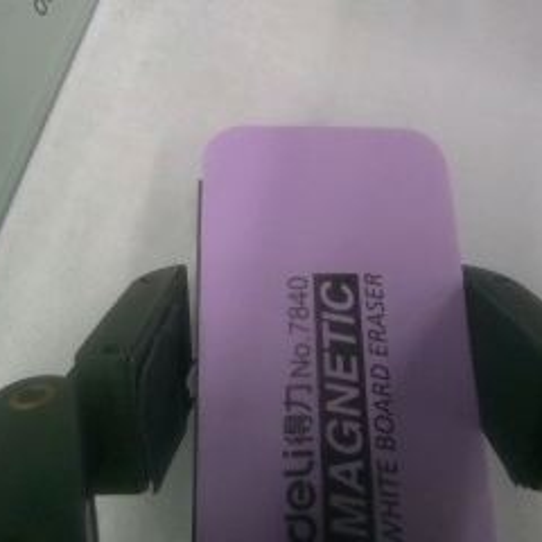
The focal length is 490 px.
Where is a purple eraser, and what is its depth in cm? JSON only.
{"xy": [342, 439], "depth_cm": 7.5}
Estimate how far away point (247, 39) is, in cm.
14.0
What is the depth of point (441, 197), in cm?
8.5
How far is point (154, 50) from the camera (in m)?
0.136
